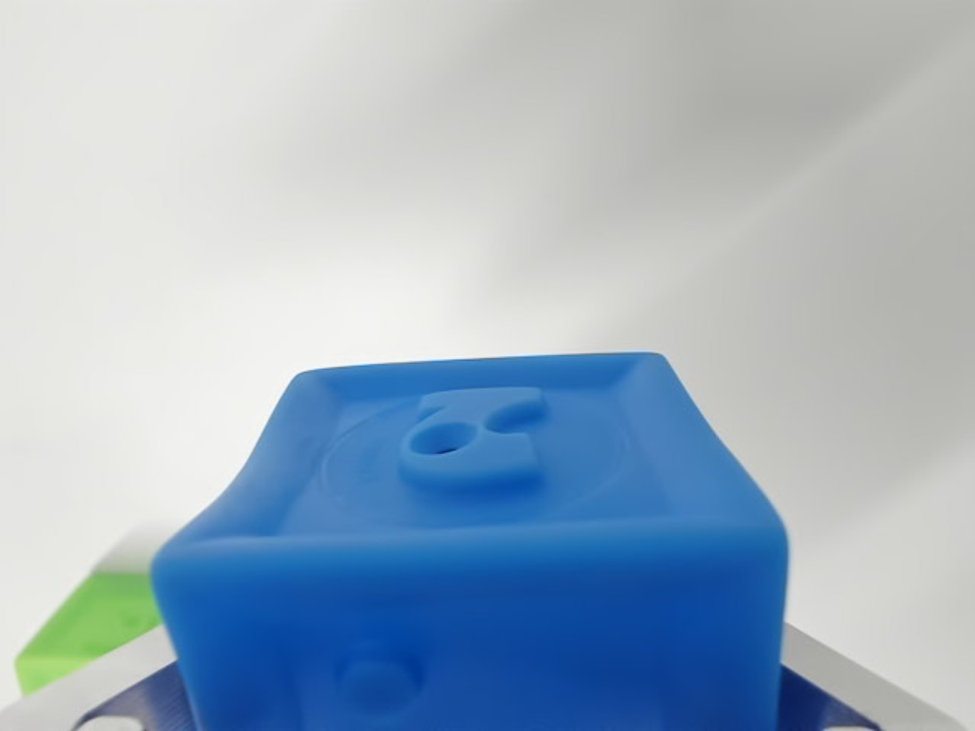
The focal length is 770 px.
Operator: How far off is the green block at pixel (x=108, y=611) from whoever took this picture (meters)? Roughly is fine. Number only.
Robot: 0.29
